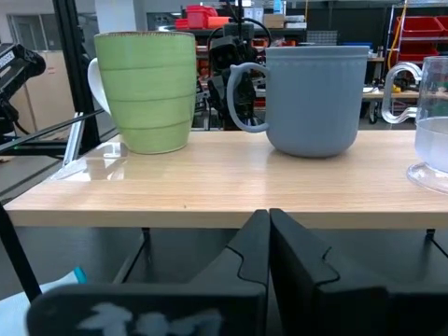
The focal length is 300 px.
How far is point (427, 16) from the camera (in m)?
3.430
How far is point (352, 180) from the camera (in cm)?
22.5
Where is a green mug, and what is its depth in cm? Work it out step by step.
Position in the image: (141, 73)
Edges: (142, 32), (142, 153)
Size in the image = 153 - 32 = 121 px
Real size ≈ 10.7 cm
Depth = focal length · real size / size in the image = 300 · 10.7 / 121 = 26.5 cm
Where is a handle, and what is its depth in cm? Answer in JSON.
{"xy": [253, 130], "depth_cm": 27.9}
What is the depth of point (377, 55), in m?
3.593
